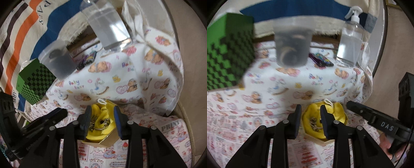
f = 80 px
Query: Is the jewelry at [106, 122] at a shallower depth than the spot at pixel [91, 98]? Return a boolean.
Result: True
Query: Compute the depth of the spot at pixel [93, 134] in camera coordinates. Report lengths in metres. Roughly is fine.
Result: Approximately 0.16 metres.
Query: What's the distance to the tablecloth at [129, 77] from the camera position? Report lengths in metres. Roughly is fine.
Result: Approximately 0.17 metres.
